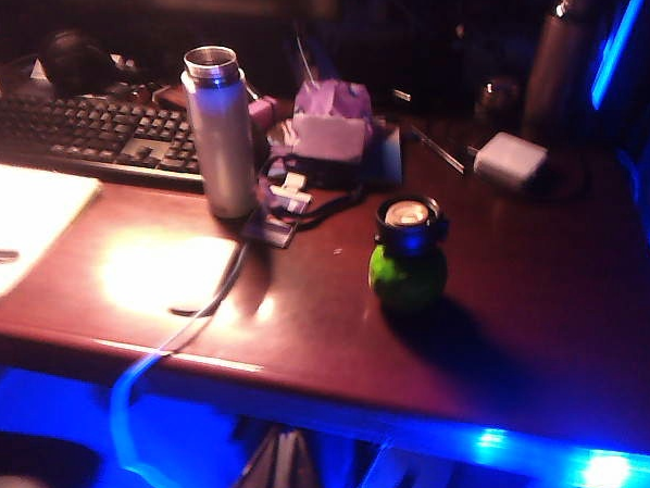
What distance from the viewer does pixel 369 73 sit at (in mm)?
917

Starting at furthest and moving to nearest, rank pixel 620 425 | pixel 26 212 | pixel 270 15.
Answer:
1. pixel 270 15
2. pixel 26 212
3. pixel 620 425

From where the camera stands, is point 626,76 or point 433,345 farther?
point 626,76

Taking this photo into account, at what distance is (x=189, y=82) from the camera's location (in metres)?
0.522

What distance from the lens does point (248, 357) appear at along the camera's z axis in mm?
482

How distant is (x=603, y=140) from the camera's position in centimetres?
78.8

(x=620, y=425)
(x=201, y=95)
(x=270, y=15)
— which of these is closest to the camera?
(x=620, y=425)

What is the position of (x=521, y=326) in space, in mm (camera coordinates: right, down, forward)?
(204, 86, 512)

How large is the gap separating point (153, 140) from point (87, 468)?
17.87 inches

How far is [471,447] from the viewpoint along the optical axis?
1.457ft

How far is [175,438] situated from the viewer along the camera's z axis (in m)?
1.230

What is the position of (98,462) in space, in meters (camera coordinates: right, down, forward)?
(-0.305, 0.294, 0.675)

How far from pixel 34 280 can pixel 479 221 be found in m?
0.535

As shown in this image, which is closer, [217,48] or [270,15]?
[217,48]

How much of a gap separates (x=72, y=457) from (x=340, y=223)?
1.545ft

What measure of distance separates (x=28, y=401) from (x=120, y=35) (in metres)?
0.944

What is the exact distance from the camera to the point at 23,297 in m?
0.537

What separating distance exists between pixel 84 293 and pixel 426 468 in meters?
0.739

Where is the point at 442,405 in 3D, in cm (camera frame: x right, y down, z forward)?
(10.6, 14.6, 44.5)

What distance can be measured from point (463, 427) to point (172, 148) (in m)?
0.529

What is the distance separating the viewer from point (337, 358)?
0.481 m

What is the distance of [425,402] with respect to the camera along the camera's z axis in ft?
1.469
